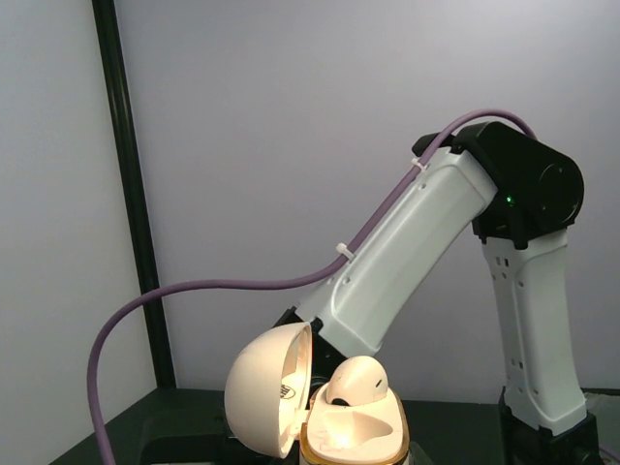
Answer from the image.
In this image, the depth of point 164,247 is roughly 38 in.
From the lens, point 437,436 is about 25 in away.
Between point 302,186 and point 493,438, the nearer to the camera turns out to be point 493,438.
